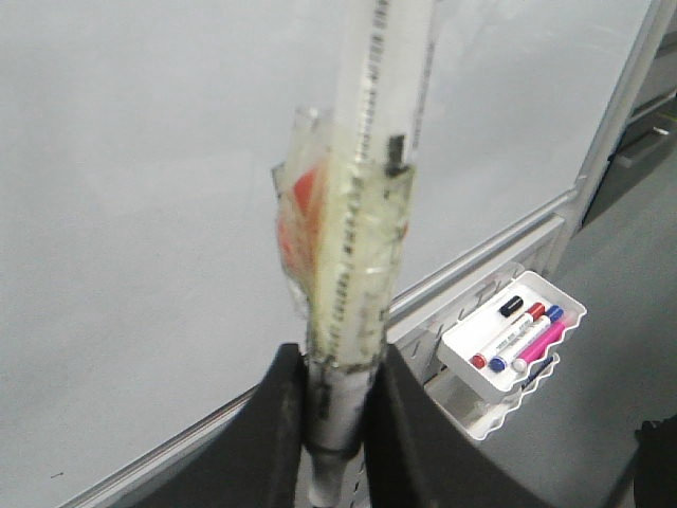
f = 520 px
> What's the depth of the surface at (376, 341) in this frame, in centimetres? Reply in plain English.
The z-distance from the camera to the surface at (376, 341) is 10.1 centimetres.
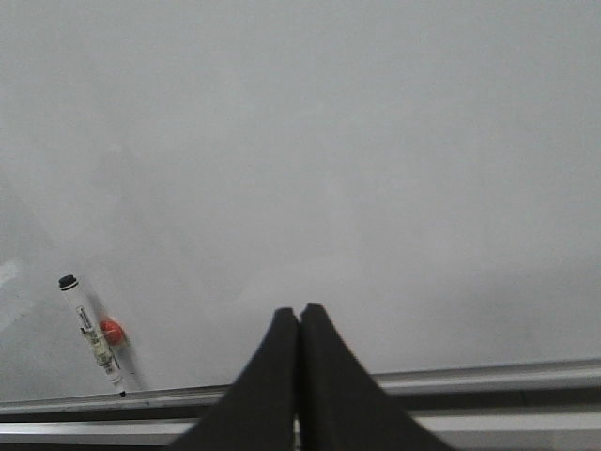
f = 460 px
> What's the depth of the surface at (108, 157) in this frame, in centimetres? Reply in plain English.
The z-distance from the camera to the surface at (108, 157) is 35.3 centimetres.
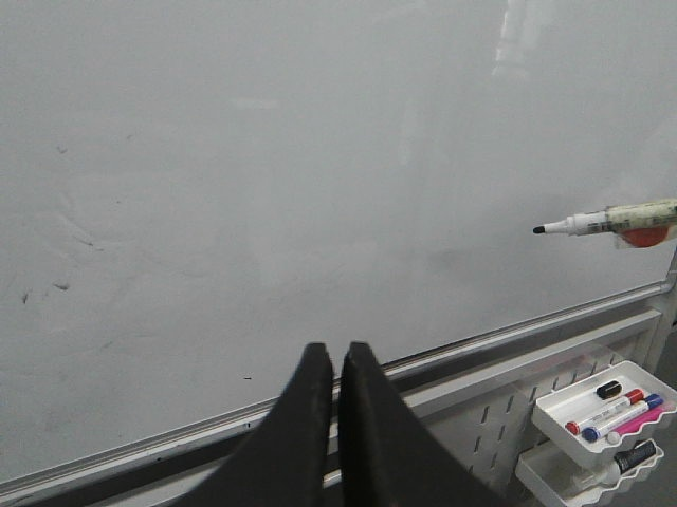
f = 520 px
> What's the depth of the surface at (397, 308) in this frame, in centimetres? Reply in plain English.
The z-distance from the camera to the surface at (397, 308) is 42.7 centimetres.
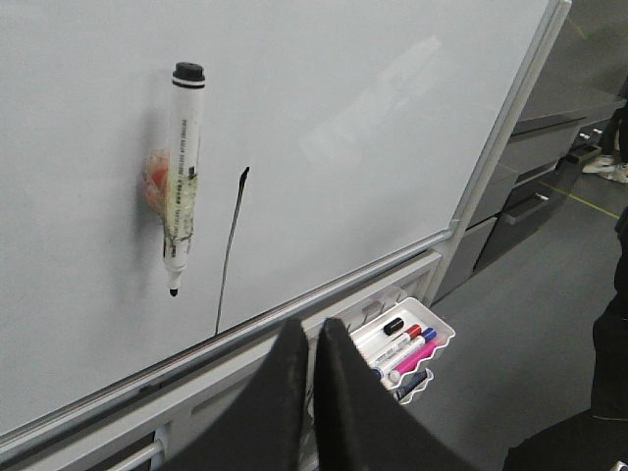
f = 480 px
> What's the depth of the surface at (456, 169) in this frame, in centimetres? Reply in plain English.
The z-distance from the camera to the surface at (456, 169) is 59.6 centimetres.
